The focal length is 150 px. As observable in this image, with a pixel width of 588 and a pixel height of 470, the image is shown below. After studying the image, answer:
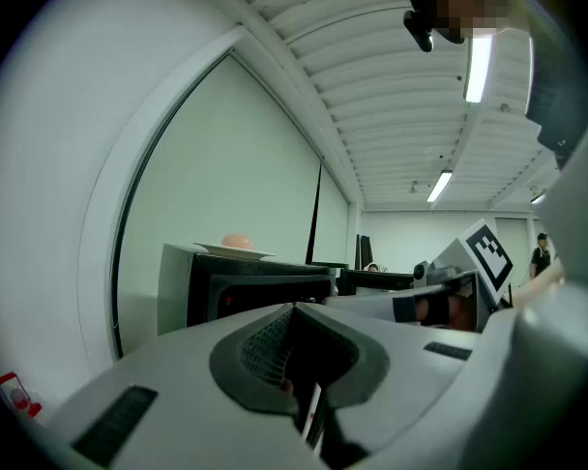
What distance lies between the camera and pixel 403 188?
2.971 meters

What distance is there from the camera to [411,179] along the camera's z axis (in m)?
2.609

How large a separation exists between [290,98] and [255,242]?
1.569m

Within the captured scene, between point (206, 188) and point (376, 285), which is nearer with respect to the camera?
point (376, 285)

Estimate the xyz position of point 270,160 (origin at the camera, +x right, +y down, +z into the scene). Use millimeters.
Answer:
(-216, -680, 1224)

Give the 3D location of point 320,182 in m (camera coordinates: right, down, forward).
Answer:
(0.416, -0.828, 2.185)

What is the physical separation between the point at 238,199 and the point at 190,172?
1.198 feet

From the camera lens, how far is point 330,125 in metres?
1.753

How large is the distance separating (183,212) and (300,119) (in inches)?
67.17

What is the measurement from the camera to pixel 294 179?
1561 mm

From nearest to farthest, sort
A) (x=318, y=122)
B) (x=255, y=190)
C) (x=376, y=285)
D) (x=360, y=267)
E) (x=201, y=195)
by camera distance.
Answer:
(x=376, y=285) < (x=201, y=195) < (x=255, y=190) < (x=318, y=122) < (x=360, y=267)

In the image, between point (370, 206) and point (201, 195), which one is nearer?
point (201, 195)

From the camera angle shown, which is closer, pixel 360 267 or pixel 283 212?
pixel 283 212

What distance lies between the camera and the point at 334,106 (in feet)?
5.003

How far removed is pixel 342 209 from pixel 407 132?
1.968 m

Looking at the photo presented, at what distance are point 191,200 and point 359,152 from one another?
105.80 inches

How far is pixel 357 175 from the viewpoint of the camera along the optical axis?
2.961 meters

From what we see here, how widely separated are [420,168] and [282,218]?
299.2 centimetres

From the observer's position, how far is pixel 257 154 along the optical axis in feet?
3.574

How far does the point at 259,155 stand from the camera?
3.627 feet

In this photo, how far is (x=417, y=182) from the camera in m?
2.628

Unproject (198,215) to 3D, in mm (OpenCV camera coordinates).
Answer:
(-532, -109, 728)

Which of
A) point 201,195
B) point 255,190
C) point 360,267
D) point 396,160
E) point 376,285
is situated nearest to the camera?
point 376,285
